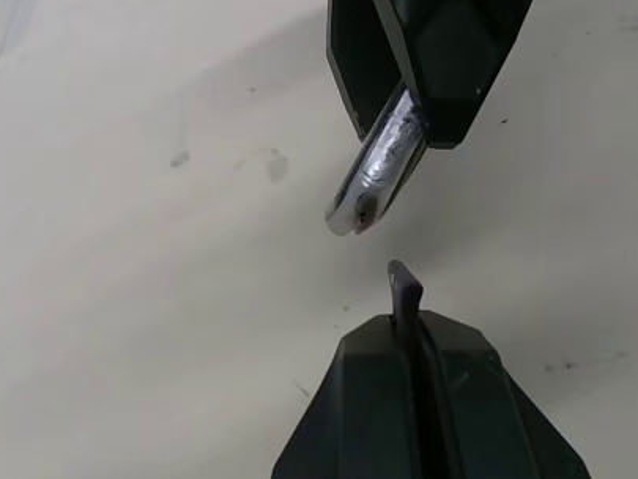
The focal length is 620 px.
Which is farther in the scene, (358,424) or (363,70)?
(363,70)

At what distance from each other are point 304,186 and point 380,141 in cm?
10.6

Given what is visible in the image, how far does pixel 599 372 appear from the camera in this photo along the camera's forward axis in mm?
133

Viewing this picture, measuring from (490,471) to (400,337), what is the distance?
27 mm

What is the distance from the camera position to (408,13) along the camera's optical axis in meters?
0.102

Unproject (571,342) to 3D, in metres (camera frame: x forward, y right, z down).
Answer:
(0.140, 0.058, 0.024)

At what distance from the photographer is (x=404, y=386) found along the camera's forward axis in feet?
0.232

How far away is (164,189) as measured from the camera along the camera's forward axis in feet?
0.839

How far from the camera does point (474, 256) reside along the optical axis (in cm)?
16.3

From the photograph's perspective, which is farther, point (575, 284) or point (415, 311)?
point (575, 284)

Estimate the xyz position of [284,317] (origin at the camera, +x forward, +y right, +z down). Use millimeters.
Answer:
(185, -11, 24)

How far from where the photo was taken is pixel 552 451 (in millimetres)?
65

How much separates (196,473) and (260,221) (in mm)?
86

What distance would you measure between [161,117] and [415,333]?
233 millimetres

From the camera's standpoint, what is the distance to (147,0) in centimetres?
39.1

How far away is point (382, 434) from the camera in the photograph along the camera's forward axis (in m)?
0.064

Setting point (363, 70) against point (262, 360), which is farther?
point (262, 360)

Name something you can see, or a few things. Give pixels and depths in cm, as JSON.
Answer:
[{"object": "strap", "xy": [402, 289], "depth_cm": 9.2}]
